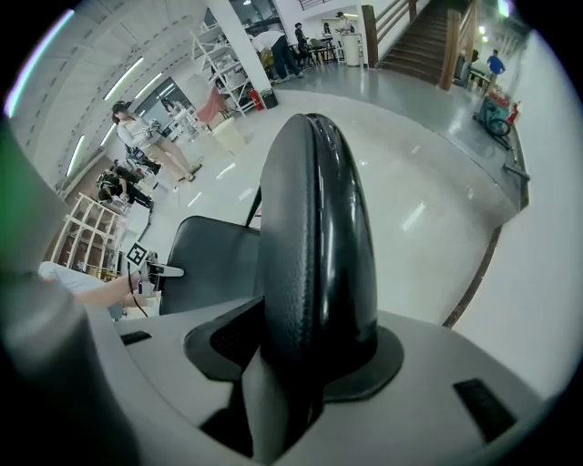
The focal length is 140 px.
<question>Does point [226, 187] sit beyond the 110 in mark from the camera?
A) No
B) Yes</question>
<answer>A</answer>
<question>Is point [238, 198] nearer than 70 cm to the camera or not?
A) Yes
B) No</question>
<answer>B</answer>
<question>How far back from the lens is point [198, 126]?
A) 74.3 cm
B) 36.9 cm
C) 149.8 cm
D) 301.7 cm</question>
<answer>D</answer>
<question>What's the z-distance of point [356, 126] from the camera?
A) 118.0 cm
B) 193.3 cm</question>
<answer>A</answer>
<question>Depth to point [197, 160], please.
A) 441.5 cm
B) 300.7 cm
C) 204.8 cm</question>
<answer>C</answer>
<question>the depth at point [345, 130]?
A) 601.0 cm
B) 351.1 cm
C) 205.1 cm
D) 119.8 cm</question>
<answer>D</answer>
